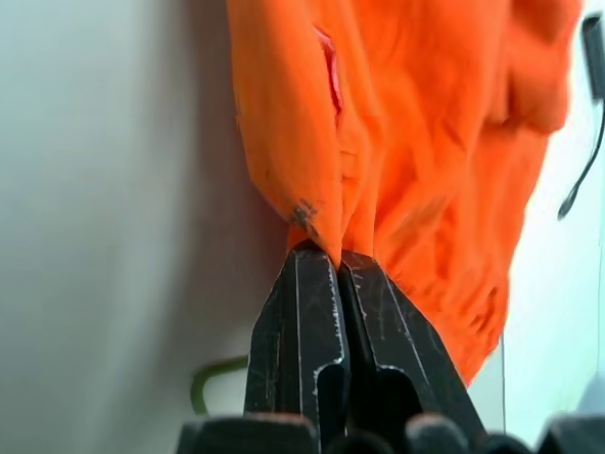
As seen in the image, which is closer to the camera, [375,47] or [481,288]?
[375,47]

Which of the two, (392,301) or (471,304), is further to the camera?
(471,304)

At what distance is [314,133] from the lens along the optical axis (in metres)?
0.078

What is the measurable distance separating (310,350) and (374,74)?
87 mm

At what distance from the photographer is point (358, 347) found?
0.064 metres

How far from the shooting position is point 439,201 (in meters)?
0.131

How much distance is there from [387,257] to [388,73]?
0.056m

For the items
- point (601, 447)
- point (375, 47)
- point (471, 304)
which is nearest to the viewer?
point (601, 447)

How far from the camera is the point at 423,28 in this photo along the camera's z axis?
0.121 metres

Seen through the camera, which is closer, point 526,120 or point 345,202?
point 345,202

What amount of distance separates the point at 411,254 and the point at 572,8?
0.123m

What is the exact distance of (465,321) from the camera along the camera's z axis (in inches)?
6.66

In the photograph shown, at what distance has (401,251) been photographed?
133mm

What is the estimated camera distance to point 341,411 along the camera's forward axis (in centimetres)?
6.2

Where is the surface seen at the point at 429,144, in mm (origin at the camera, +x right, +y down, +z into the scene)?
(39, -25, 123)

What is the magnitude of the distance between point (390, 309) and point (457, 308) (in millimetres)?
108

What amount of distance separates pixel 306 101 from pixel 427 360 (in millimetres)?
50

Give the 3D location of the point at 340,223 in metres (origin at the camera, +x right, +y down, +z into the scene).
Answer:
(0.008, -0.001, 0.081)

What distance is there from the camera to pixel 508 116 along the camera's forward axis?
6.68 inches

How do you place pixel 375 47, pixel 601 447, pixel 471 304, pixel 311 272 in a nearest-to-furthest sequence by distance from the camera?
1. pixel 601 447
2. pixel 311 272
3. pixel 375 47
4. pixel 471 304

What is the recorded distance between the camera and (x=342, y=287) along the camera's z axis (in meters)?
0.073

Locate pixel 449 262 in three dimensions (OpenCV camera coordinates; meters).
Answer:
(0.054, 0.013, 0.150)

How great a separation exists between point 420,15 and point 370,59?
0.022 meters
